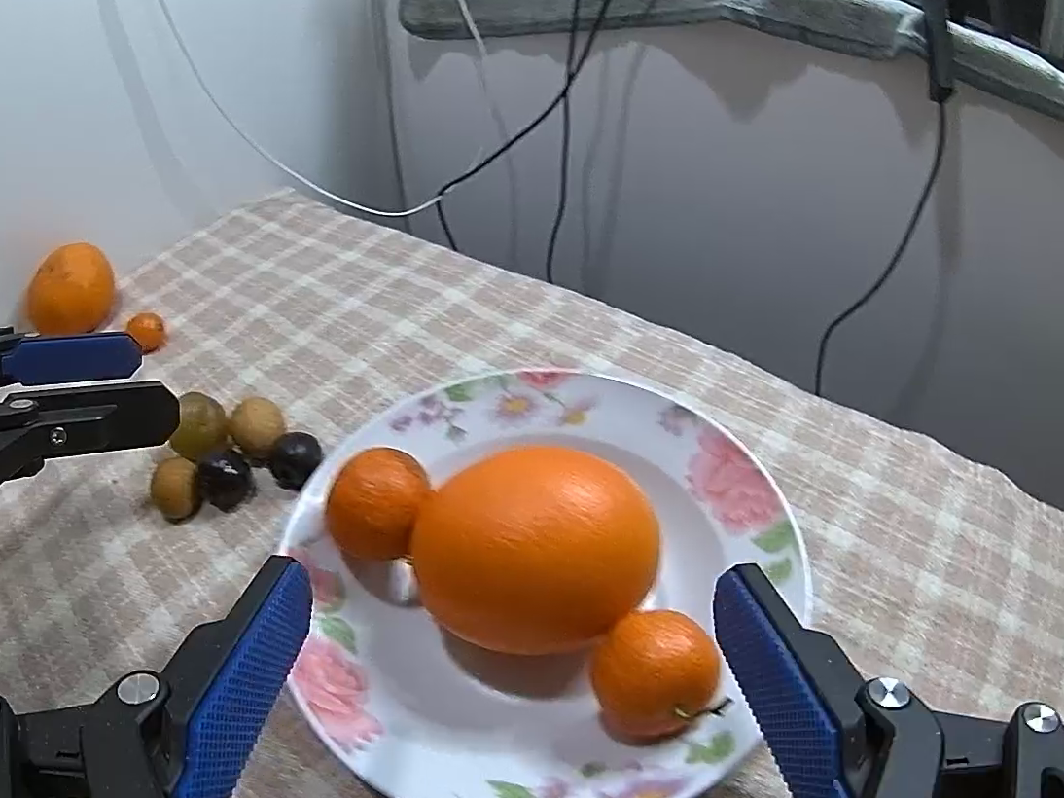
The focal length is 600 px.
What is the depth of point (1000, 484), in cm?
23.0
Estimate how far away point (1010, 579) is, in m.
0.192
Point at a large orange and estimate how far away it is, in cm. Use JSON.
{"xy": [539, 549], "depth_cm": 15.6}
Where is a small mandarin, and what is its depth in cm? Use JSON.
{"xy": [375, 502], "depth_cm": 18.2}
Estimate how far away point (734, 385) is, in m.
0.289
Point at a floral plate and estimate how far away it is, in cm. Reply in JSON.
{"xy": [738, 476], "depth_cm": 21.0}
